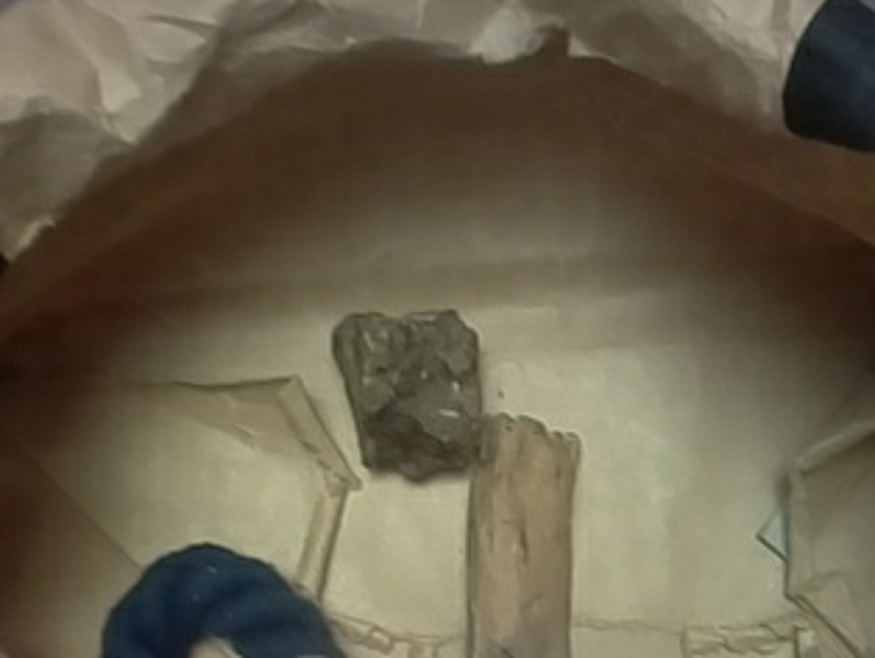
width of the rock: 30 mm
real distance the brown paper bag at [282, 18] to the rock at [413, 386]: 93 mm
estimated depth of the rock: 207 mm
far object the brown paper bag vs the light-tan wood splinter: the light-tan wood splinter
